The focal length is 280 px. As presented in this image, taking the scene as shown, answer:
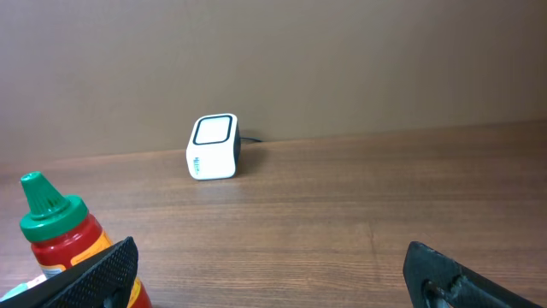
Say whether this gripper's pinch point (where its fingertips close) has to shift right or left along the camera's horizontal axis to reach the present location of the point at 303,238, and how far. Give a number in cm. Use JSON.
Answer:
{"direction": "right", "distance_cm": 4.2}

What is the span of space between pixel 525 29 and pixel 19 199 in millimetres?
1014

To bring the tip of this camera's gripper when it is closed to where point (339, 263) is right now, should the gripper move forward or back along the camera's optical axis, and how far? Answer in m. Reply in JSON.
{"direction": "forward", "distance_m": 0.217}

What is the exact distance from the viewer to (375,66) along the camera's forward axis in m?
0.547

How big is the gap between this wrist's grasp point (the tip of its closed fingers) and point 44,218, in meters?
0.182

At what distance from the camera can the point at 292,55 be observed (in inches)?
21.79

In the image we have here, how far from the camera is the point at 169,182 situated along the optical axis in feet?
1.750

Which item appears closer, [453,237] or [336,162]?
[453,237]

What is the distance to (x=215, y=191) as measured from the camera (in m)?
0.482

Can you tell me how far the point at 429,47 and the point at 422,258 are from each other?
0.556 m

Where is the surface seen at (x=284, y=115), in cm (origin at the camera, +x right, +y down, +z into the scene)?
(2.9, -8.2, 61.3)

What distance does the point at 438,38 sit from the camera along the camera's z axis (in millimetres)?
514

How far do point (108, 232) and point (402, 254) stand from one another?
1.348ft

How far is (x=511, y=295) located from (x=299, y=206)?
357mm

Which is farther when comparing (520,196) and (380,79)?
(380,79)

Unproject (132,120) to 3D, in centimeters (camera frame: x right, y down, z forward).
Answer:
(-32.8, -7.8, 65.5)

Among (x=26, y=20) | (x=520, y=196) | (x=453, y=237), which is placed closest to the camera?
(x=453, y=237)

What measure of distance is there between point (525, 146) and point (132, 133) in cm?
80.5

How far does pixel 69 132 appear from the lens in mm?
689

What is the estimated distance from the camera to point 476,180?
1.348 ft

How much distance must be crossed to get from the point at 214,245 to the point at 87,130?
52.7 cm

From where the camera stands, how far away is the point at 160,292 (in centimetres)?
30.7

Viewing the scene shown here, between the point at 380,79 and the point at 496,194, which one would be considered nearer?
the point at 496,194

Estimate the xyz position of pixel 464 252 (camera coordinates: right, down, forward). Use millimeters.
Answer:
(212, 109, 301)

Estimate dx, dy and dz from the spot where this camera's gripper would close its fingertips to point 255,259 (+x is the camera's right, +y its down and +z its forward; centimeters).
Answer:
(-1.9, 9.3, 23.8)

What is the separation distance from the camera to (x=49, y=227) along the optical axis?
18.6 cm

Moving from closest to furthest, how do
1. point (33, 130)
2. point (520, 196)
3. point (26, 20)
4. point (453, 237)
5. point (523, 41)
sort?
point (453, 237)
point (520, 196)
point (523, 41)
point (26, 20)
point (33, 130)
